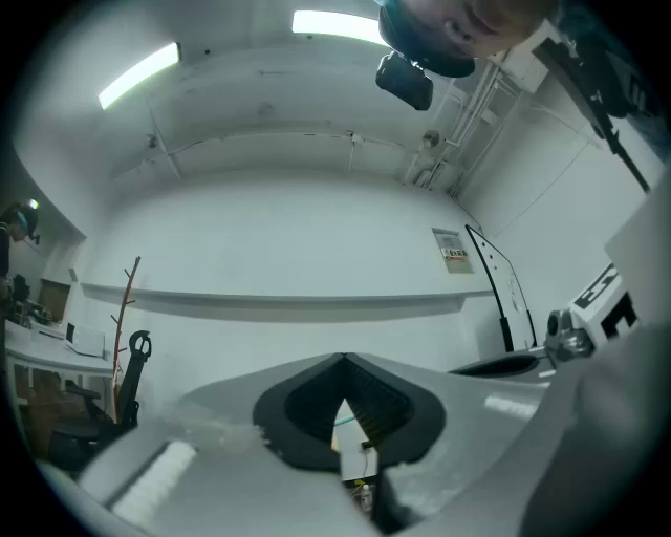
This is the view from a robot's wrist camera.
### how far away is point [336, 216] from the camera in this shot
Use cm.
138.7 cm from the camera.

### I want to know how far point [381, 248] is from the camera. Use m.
1.285 m, roughly.

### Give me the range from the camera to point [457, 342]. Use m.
Somewhere near 1.135 m.

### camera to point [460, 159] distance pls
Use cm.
Close to 159.5 cm.

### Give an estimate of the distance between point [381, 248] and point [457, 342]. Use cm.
They're about 109.4 cm apart.

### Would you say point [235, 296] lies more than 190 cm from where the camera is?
Nope

